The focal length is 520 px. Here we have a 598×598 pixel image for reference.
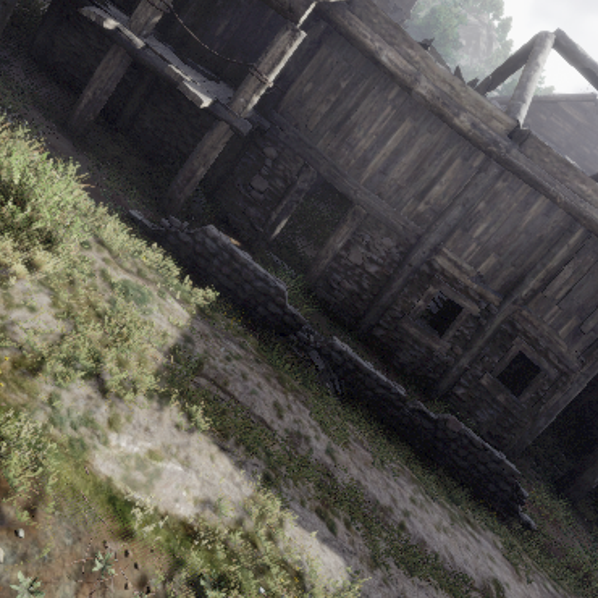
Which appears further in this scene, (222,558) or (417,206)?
(417,206)

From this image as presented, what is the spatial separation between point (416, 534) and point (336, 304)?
625 centimetres

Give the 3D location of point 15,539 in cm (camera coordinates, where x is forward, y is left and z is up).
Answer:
(353, 203, -171)

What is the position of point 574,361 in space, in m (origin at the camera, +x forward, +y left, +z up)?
(12.73, -6.40, -1.46)

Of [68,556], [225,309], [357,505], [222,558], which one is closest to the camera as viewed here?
[68,556]

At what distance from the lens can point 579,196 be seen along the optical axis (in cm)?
1171

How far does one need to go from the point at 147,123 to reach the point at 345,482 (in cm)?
904

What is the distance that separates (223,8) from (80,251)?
713 cm

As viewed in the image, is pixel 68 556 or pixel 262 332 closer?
pixel 68 556

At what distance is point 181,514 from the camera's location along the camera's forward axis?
4687 millimetres

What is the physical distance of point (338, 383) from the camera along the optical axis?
9.46m

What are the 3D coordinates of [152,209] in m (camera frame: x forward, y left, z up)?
(9.73, 2.83, 1.72)

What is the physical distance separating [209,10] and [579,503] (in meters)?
15.4

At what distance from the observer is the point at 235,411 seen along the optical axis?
6473mm

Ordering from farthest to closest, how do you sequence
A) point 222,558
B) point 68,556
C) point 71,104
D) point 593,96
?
point 593,96
point 71,104
point 222,558
point 68,556

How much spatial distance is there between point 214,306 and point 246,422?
2.49 metres

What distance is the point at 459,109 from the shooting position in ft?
37.1

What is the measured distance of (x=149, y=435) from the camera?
5.07 metres

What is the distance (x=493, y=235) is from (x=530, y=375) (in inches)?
146

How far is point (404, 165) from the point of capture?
1174 cm

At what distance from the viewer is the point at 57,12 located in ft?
36.1

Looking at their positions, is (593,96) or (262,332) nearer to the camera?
(262,332)

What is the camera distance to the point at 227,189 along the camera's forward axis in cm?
1208
